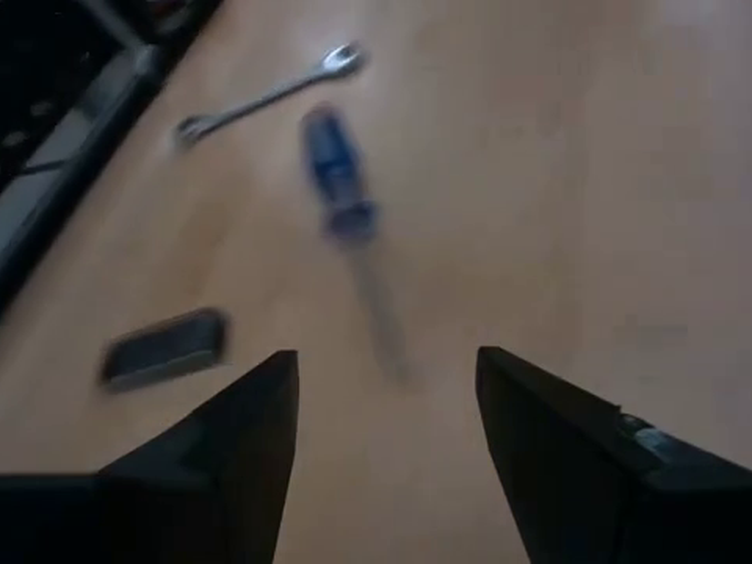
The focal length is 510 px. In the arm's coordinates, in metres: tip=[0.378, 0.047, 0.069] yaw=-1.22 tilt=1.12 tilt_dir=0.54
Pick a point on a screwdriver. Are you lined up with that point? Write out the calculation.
Screwdriver: at (340, 169)
Where the gripper would land if lowered vertically: (457, 489)
Error right in the picture ≈ -0.031 m
Error up in the picture ≈ 0.158 m
Picture right, in the arm's axes = (cos(yaw), sin(yaw)) = (cos(-1.22), sin(-1.22)) = (0.344, -0.939)
Picture up, in the arm's axes = (-sin(yaw), cos(yaw)) = (0.939, 0.344)
Move = error right × picture right + error up × picture up = -0.031 × (0.344, -0.939) + 0.158 × (0.939, 0.344) = (0.138, 0.083) m
Goal = tip + move = (0.378, 0.047) + (0.138, 0.083) = (0.516, 0.130) m
Length of the move = √(0.138² + 0.083²) = 0.161 m
Lined up (within 0.02 m)? 0.161 ≥ 0.02, so no
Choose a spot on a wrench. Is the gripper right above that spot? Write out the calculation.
Wrench: at (267, 96)
Where the gripper would land if lowered vertically: (457, 489)
Error right in the picture ≈ -0.089 m
Error up in the picture ≈ 0.281 m
Picture right, in the arm's axes = (cos(yaw), sin(yaw)) = (cos(-1.22), sin(-1.22)) = (0.344, -0.939)
Picture up, in the arm's axes = (-sin(yaw), cos(yaw)) = (0.939, 0.344)
Move = error right × picture right + error up × picture up = -0.089 × (0.344, -0.939) + 0.281 × (0.939, 0.344) = (0.233, 0.180) m
Goal = tip + move = (0.378, 0.047) + (0.233, 0.180) = (0.611, 0.227) m
Length of the move = √(0.233² + 0.180²) = 0.294 m
Lined up (within 0.02 m)? 0.294 ≥ 0.02, so no
